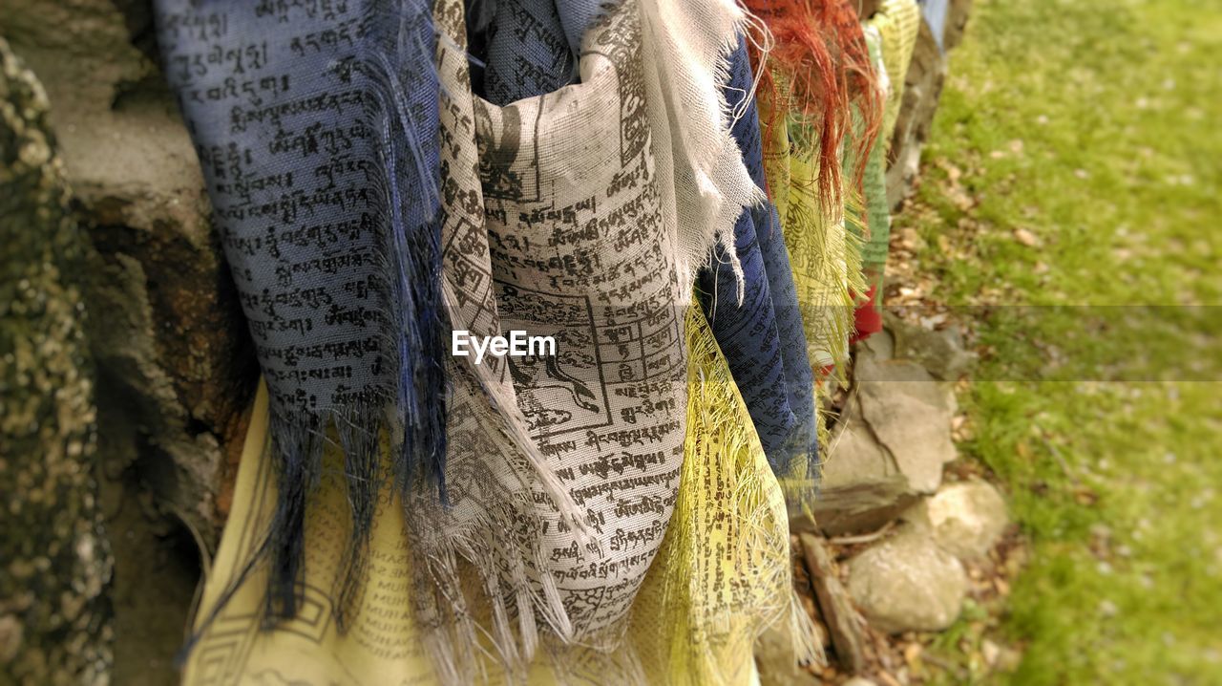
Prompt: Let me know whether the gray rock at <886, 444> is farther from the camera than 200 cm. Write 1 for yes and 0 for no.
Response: 0

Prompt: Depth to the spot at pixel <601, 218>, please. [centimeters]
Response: 33.1 cm

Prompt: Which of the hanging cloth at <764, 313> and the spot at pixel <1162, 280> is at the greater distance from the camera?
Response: the spot at pixel <1162, 280>

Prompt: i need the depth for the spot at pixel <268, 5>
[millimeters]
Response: 277 mm

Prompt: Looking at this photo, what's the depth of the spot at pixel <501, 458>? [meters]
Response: 0.350 m

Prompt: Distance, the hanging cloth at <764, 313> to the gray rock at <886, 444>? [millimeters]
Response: 641 mm

